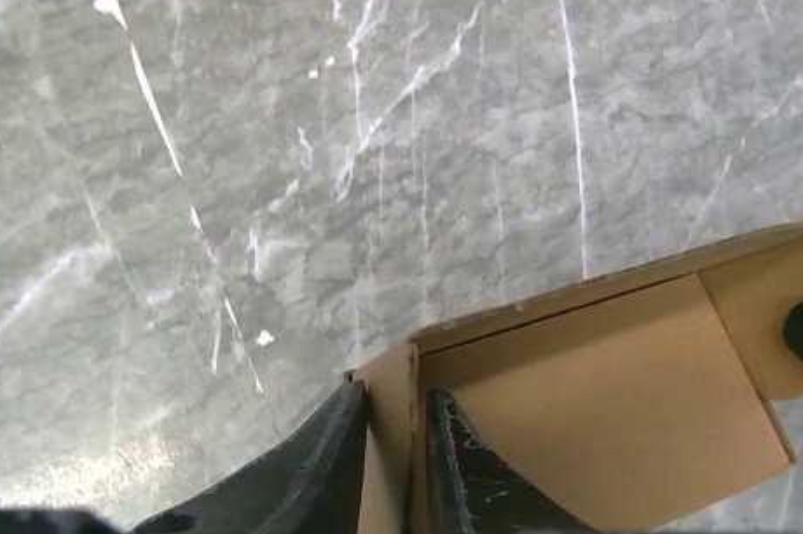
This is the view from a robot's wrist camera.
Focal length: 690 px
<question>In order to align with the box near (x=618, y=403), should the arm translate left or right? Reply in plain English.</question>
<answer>Compared with the jaws, the box near (x=618, y=403) is off to the right.</answer>
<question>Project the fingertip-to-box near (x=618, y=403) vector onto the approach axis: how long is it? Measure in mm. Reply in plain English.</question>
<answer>The approach depth from the fingertips to the box near (x=618, y=403) is about 15 mm.</answer>
